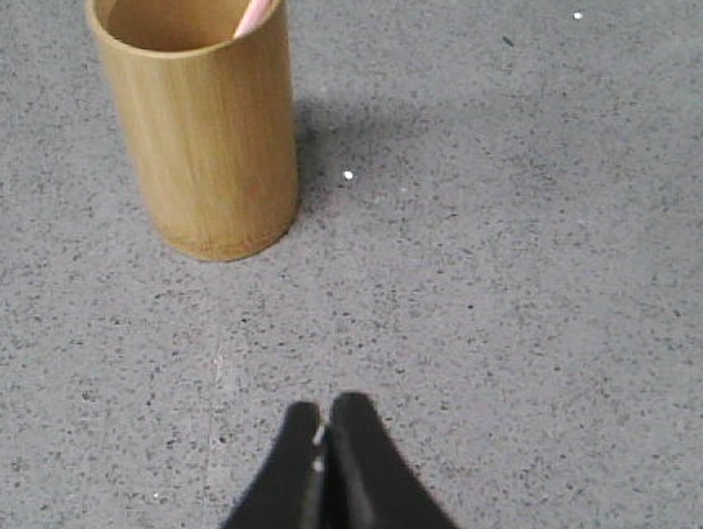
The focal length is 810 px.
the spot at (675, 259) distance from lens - 410 mm.
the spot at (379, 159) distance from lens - 451 mm.
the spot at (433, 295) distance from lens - 395 mm.
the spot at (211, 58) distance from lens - 304 mm.
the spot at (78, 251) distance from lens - 409 mm.
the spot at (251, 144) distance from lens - 347 mm.
